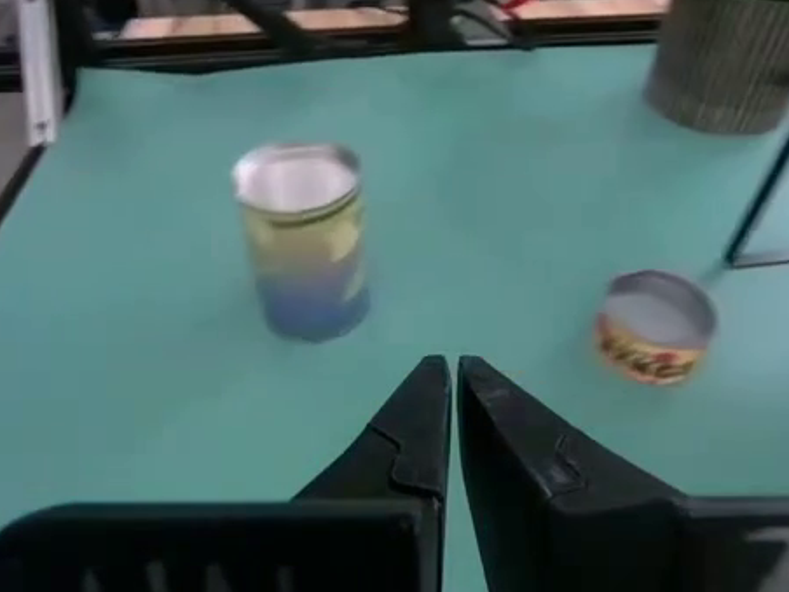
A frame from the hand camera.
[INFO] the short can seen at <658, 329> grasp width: 6 cm
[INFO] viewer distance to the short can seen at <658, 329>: 31 cm
